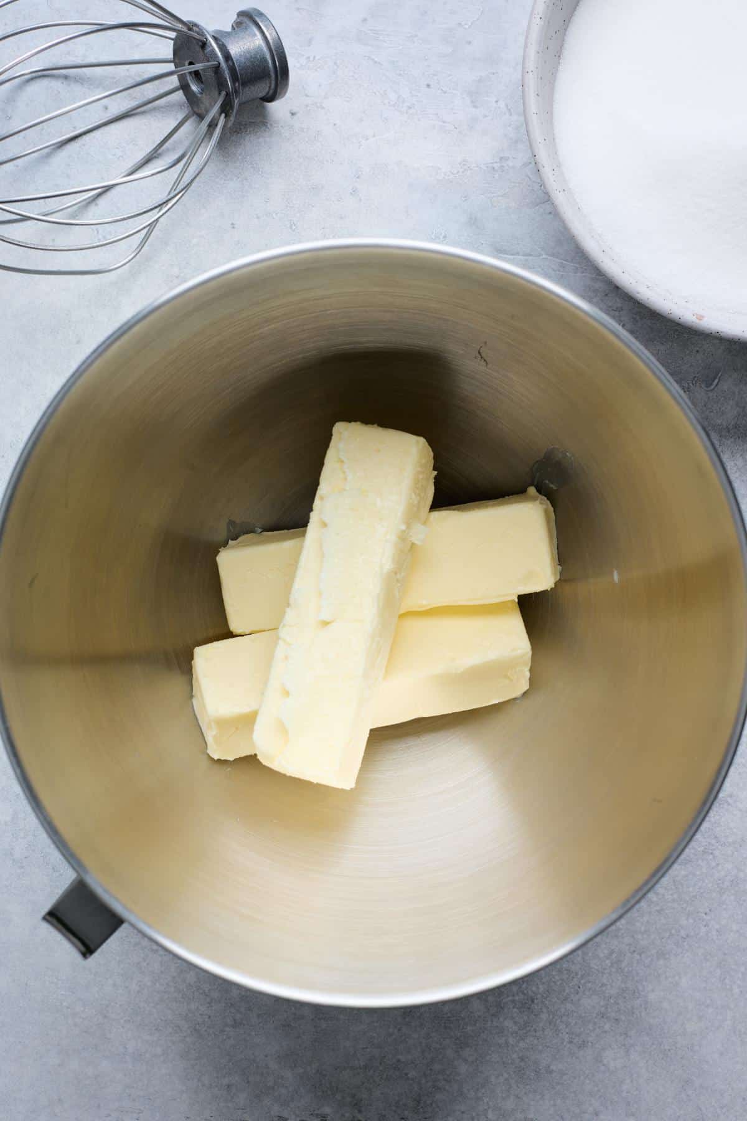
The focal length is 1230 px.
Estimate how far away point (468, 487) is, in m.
0.440
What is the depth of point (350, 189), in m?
0.446
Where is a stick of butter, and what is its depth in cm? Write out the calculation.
Position in the image: (345, 605)
Opposite edges: (298, 776), (389, 430)
Span in pixels = √((389 - 298)² + (776 - 430)²) = 358 px
Physical span ≈ 11.6 cm
Depth = focal length · physical span / span in pixels = 1230 · 11.6 / 358 = 39.9 cm
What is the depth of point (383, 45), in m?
0.446
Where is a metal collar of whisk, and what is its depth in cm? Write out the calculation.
Position in the image: (232, 64)
Opposite edges: (178, 78), (284, 50)
Span in pixels = √((284 - 178)² + (78 - 50)²) = 110 px
Physical span ≈ 3.8 cm
Depth = focal length · physical span / span in pixels = 1230 · 3.8 / 110 = 42.5 cm
